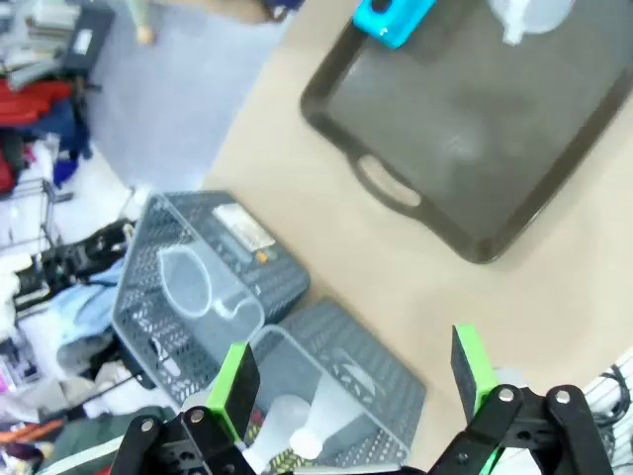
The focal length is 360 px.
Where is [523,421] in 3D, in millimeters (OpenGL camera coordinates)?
(58, -51, -82)

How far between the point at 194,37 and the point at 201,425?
6.600 ft

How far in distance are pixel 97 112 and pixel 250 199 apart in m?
2.41

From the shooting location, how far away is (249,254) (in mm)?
437

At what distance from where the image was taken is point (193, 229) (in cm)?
40.1

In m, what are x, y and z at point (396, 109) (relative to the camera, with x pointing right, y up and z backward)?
(0.087, 0.150, -0.379)

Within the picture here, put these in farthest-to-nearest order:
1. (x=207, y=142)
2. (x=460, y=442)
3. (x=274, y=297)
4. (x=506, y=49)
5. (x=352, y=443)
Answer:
1. (x=207, y=142)
2. (x=352, y=443)
3. (x=274, y=297)
4. (x=506, y=49)
5. (x=460, y=442)

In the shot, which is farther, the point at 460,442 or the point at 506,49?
the point at 506,49

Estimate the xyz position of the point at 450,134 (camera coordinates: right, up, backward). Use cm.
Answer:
(14.2, 11.7, -35.8)

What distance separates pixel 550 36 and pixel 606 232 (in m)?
0.22

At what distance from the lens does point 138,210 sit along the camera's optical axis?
6.971ft

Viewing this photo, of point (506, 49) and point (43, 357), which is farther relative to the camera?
point (43, 357)

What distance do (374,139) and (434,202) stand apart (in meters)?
0.10

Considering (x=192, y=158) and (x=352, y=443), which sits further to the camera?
(x=192, y=158)

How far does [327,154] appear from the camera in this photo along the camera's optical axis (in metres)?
0.44

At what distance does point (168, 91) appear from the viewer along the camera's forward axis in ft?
5.81

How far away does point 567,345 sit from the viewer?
0.35 metres

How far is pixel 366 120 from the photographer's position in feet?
1.31

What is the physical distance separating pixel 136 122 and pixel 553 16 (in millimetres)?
2238

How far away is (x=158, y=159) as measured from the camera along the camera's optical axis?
1925 millimetres

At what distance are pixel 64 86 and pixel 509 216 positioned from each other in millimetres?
2721

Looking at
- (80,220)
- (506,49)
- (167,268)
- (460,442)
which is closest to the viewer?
(460,442)

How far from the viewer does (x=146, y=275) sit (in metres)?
0.54
